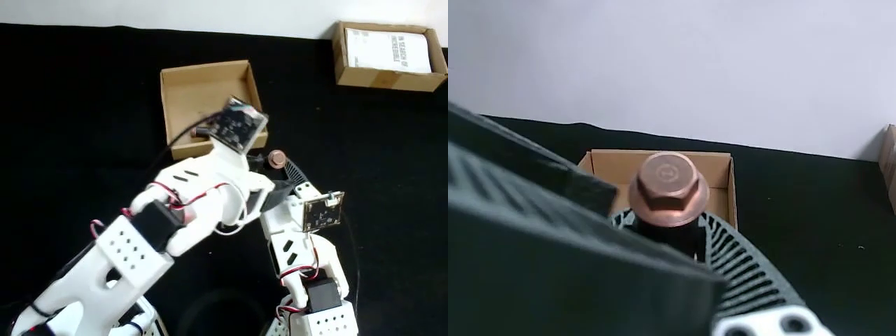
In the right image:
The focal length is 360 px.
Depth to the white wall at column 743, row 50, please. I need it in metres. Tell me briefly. The distance between the lens and the white wall at column 743, row 50 is 0.396 meters.
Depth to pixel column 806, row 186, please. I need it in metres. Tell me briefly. The distance between the lens and pixel column 806, row 186 is 0.392 meters.
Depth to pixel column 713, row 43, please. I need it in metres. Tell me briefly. The distance between the lens and pixel column 713, row 43 is 0.401 meters.
